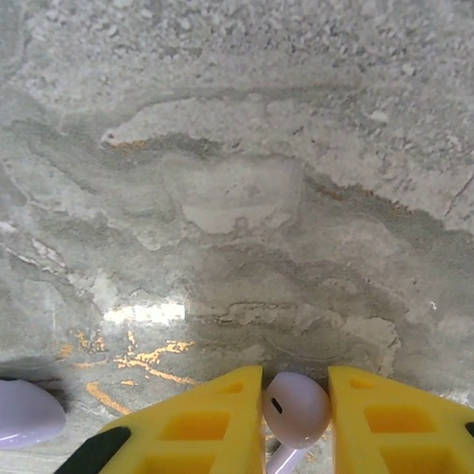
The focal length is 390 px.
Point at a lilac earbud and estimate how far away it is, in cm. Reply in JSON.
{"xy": [25, 417], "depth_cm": 8.5}
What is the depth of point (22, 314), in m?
0.086
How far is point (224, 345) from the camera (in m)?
0.089
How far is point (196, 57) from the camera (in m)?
0.068
